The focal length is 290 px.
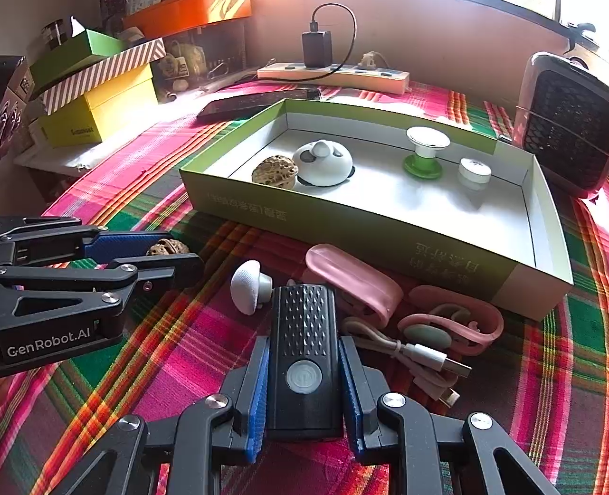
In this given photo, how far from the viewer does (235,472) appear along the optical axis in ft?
0.29

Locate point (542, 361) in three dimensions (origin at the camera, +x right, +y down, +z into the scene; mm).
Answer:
(125, 56, 106)

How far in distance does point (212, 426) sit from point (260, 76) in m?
0.53

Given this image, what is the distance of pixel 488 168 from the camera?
0.19 m

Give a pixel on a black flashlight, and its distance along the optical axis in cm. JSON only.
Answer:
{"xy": [303, 357], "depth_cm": 10.1}

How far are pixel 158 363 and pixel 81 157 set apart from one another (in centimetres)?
41.2

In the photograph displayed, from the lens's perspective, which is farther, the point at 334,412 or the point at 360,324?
the point at 360,324

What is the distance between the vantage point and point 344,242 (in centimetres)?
15.5

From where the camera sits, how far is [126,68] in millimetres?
329

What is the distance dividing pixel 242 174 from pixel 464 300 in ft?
0.60

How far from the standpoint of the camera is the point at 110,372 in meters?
0.12

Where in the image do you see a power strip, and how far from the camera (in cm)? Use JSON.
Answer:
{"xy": [336, 77], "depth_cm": 40.5}

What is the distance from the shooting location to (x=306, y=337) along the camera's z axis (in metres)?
0.11

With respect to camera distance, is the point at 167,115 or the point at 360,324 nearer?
the point at 360,324

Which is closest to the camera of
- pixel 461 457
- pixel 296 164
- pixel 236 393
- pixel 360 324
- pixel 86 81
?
pixel 461 457

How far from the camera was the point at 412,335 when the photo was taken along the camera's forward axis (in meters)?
0.12

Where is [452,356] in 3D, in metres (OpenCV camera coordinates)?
(0.069, 0.050, 0.117)

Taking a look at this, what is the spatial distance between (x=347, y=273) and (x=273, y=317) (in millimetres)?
38

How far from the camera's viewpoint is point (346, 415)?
83mm

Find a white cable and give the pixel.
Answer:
[422,357]

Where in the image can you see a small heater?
[569, 124]
